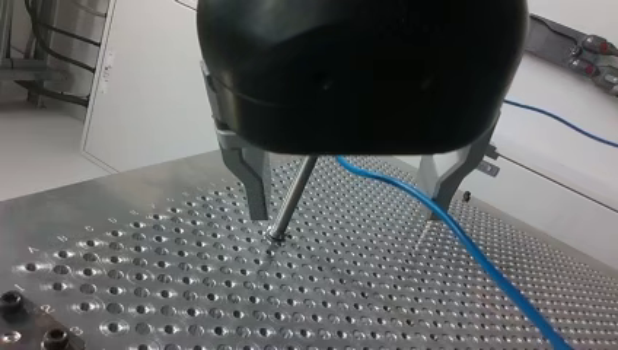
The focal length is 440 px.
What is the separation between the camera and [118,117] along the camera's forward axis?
1624 mm

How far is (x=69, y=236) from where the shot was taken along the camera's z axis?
275 millimetres

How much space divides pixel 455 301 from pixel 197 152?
49.60 inches

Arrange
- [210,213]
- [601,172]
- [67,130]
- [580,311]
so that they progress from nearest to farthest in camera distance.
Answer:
[210,213] < [580,311] < [601,172] < [67,130]

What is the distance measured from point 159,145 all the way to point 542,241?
128.5 centimetres

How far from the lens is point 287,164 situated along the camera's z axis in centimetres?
55.0

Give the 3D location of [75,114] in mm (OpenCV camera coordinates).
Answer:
(-1052, -328, 1957)

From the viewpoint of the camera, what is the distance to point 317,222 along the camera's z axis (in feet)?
1.43

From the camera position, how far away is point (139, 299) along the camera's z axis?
0.25 m

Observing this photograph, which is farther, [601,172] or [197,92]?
[197,92]

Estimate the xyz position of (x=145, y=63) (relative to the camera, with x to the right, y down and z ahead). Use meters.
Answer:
(-0.581, -0.431, 1.527)

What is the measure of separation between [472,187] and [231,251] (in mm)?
1000

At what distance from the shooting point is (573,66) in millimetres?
1221

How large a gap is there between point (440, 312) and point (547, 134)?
115.3 cm

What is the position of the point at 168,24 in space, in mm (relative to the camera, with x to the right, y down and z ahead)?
(-477, -540, 1457)

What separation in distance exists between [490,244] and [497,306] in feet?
0.56

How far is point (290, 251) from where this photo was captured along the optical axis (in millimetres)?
365

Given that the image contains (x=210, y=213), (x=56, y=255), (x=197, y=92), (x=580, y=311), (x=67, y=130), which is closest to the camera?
(x=56, y=255)

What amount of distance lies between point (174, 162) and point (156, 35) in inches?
48.41

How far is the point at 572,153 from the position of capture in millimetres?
1316

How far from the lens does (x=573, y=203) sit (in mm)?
1114

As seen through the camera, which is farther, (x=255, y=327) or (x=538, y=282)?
(x=538, y=282)
